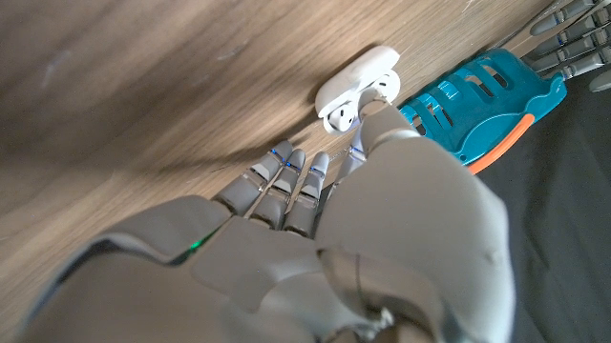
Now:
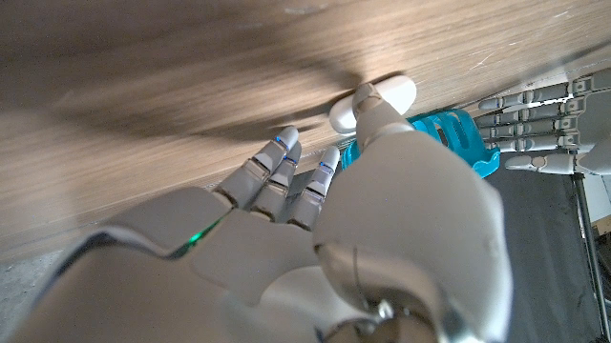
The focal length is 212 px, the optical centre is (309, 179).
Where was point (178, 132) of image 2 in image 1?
[200, 173]
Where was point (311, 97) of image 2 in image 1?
[294, 108]
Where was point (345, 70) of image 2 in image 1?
[308, 75]
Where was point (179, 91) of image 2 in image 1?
[182, 143]
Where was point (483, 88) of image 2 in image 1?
[508, 18]
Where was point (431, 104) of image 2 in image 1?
[446, 61]
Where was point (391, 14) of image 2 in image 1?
[314, 16]
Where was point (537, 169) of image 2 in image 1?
out of view
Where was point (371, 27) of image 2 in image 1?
[303, 34]
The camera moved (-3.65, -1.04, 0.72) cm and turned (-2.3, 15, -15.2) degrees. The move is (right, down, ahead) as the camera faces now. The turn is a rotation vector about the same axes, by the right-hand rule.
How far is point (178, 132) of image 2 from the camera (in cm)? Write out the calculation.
Same point in image 1: (200, 173)
Lens distortion: small
Corrected for the turn = (200, 173) rotated by (2.3, -15, 15.2) degrees = (125, 120)
Parallax in x = 125 - 178 = -53 px
Pixels from centre = 125 - 309 = -184 px
Depth = (focal length * move right - pixels from centre * move ahead) / parallax = (212 * (-3.65) - (-184) * 0.72) / (-53) = (-773.8 - (-132.48)) / (-53) = -641.32 / (-53) = 12.1 cm
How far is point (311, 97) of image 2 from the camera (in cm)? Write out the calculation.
Same point in image 1: (294, 108)
Lens distortion: small, but non-square pixels can throw off triangulation
Estimated depth ~ 13.4 cm
